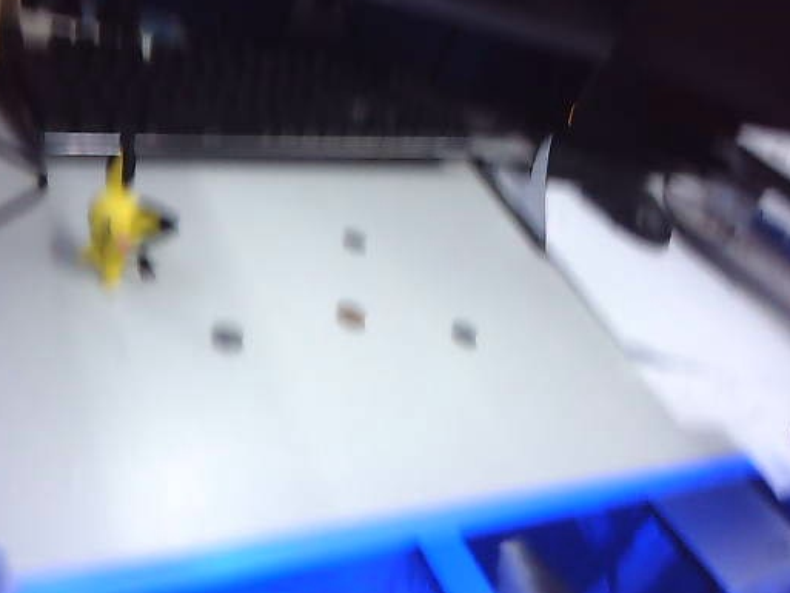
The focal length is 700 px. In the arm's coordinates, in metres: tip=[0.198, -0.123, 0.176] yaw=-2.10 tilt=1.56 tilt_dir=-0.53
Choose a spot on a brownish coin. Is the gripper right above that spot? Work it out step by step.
Brownish coin: at (351, 311)
Spot straight below the gripper: below the image
Error right in the image ≈ 0.076 m
Error up in the image ≈ 0.324 m
Image right, in the arm's axes = (cos(yaw), sin(yaw)) = (cos(-2.10), sin(-2.10)) = (-0.505, -0.863)
Image up, in the arm's axes = (-sin(yaw), cos(yaw)) = (0.863, -0.505)
Move = error right * image right + error up * image up = 0.076 * (-0.505, -0.863) + 0.324 * (0.863, -0.505) = (0.241, -0.229) m
New position = tip + move = (0.198, -0.123) + (0.241, -0.229) = (0.439, -0.352) m
Distance to move = sqrt(0.241^2 + (-0.229)^2) = 0.332 m
Lined up (within 0.02 m)? 0.332 >= 0.02, so no
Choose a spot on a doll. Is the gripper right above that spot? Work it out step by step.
Doll: at (123, 230)
Spot straight below the gripper: below the image
Error right in the image ≈ -0.070 m
Error up in the image ≈ 0.276 m
Image right, in the arm's axes = (cos(yaw), sin(yaw)) = (cos(-2.10), sin(-2.10)) = (-0.505, -0.863)
Image up, in the arm's axes = (-sin(yaw), cos(yaw)) = (0.863, -0.505)
Move = error right * image right + error up * image up = -0.070 * (-0.505, -0.863) + 0.276 * (0.863, -0.505) = (0.274, -0.079) m
New position = tip + move = (0.198, -0.123) + (0.274, -0.079) = (0.472, -0.202) m
Distance to move = sqrt(0.274^2 + (-0.079)^2) = 0.285 m
Lined up (within 0.02 m)? 0.285 >= 0.02, so no
